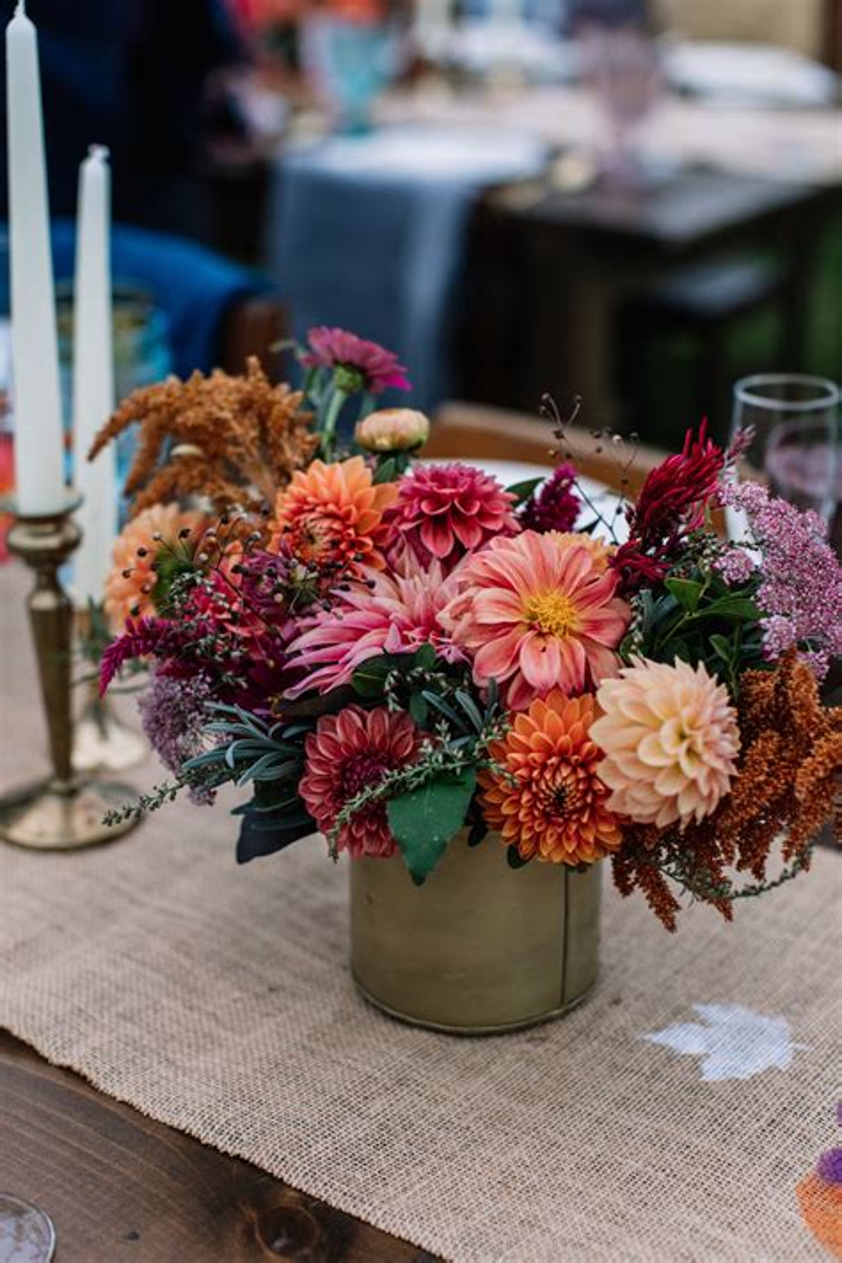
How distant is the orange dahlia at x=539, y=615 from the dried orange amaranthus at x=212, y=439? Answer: It's about 10.4 inches.
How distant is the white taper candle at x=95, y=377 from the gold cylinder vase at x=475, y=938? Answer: It's about 17.5 inches.
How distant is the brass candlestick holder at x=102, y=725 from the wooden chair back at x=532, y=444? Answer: It's about 21.7 inches.
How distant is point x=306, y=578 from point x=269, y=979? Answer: It's about 9.7 inches.
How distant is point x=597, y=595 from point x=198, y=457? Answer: It's about 11.1 inches.
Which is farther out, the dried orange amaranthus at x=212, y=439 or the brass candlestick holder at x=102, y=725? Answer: The brass candlestick holder is further.
